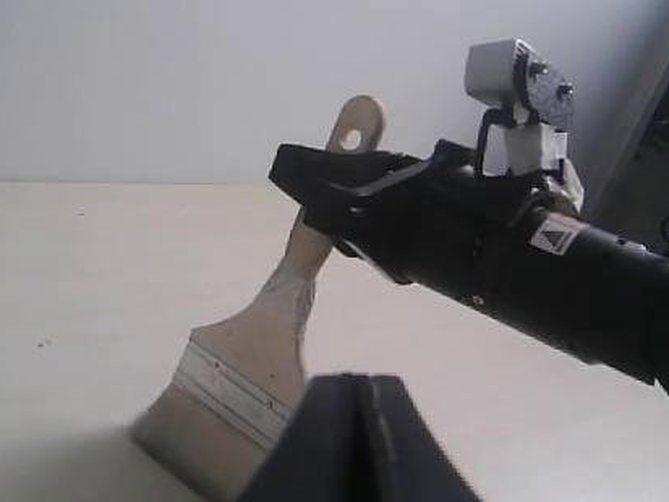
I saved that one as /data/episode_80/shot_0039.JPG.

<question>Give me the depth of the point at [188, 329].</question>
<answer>58 centimeters from the camera.</answer>
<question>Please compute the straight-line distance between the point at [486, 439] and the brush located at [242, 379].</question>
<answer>The distance is about 23 centimeters.</answer>
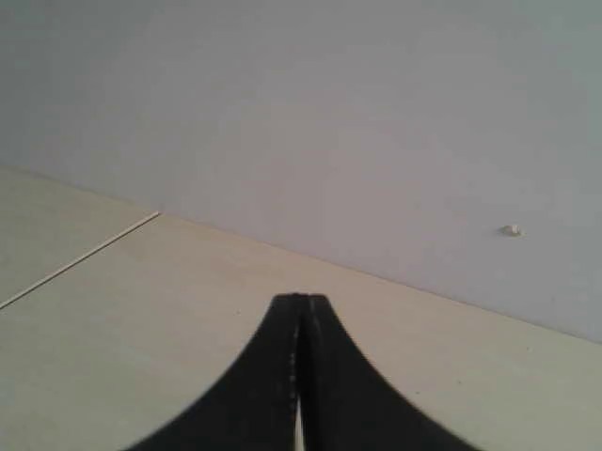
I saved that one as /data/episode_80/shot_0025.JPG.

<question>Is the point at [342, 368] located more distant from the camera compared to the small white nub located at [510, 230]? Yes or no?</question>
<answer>No.</answer>
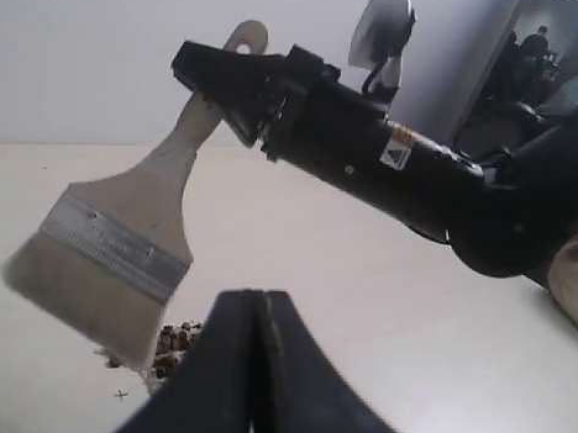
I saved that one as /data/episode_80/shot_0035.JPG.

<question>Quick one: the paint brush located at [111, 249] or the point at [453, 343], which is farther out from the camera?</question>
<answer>The point at [453, 343] is more distant.</answer>
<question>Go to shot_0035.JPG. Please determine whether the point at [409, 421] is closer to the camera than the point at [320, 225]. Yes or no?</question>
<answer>Yes.</answer>
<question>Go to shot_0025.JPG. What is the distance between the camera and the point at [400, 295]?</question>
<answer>64 centimeters, roughly.</answer>
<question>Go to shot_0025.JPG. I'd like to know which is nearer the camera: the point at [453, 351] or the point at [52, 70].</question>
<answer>The point at [453, 351] sits closer.</answer>
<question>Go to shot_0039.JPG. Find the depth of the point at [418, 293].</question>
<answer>Roughly 77 centimeters.</answer>
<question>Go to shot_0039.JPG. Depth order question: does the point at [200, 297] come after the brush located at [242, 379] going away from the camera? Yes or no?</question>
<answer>Yes.</answer>
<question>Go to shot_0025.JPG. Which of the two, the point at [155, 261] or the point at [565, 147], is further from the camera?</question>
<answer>The farther one is the point at [155, 261].</answer>
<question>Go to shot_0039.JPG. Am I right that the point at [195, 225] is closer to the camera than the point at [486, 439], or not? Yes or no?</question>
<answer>No.</answer>
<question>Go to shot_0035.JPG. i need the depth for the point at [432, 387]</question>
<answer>The point at [432, 387] sits about 57 centimeters away.</answer>
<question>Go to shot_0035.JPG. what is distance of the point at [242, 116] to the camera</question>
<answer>34 centimeters or so.</answer>
